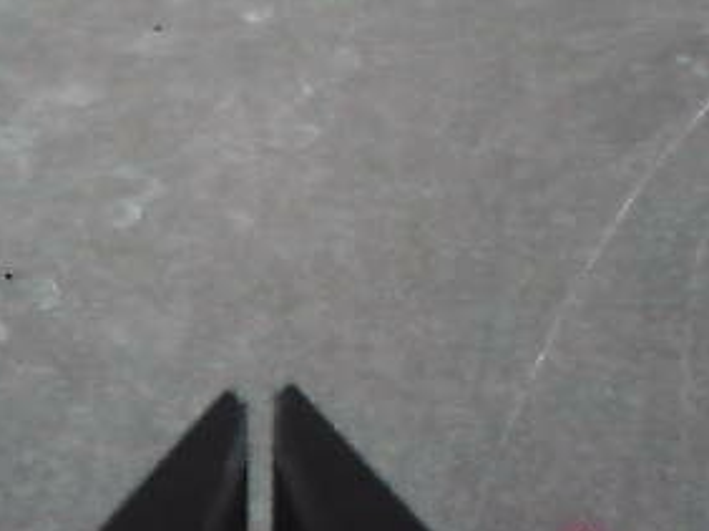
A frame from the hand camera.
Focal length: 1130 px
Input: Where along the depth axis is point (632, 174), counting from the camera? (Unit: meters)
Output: 0.369
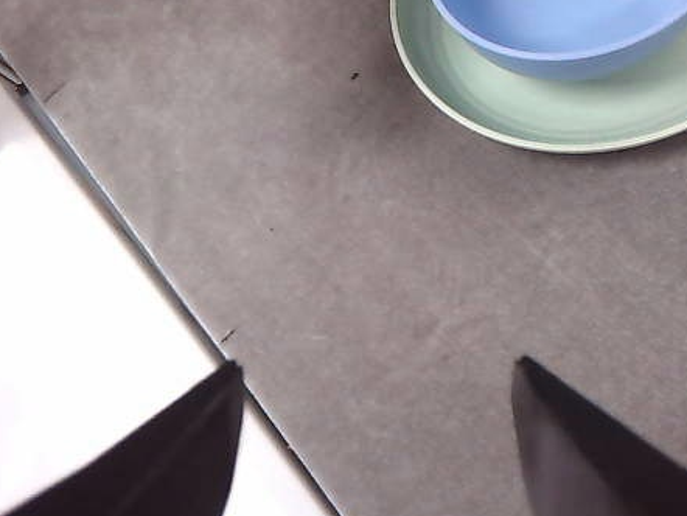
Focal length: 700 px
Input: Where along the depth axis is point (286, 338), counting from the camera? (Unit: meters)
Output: 0.351
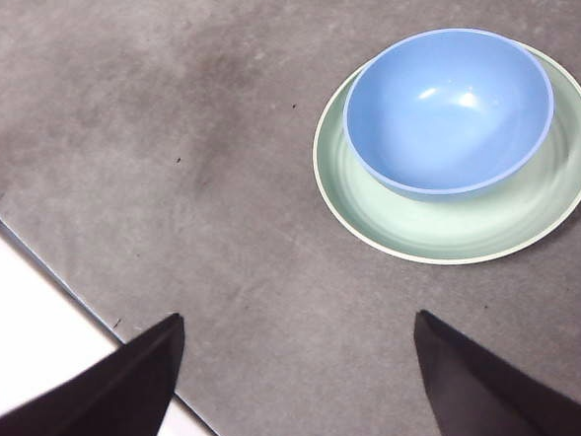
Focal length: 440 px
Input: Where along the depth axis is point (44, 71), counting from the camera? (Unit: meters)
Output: 0.548
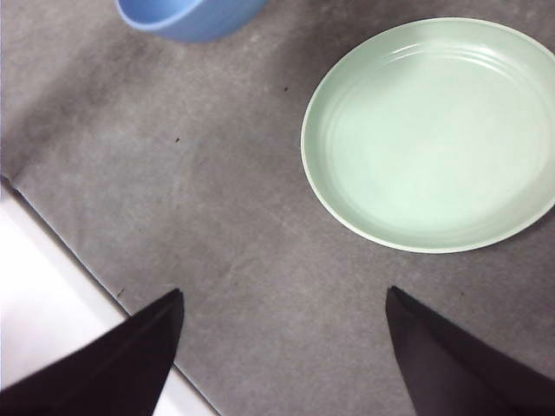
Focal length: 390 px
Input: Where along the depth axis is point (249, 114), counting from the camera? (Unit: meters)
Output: 0.383
